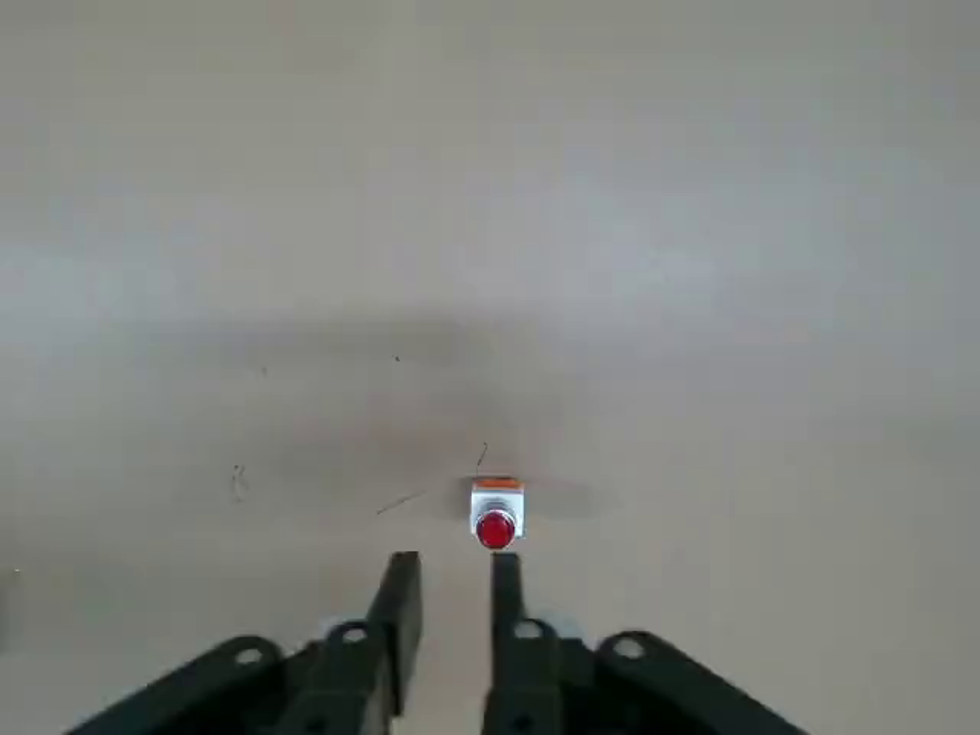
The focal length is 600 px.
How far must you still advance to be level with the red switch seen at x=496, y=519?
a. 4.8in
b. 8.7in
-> b
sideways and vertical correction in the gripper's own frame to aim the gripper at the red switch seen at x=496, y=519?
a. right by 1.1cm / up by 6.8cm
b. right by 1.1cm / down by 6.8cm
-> b
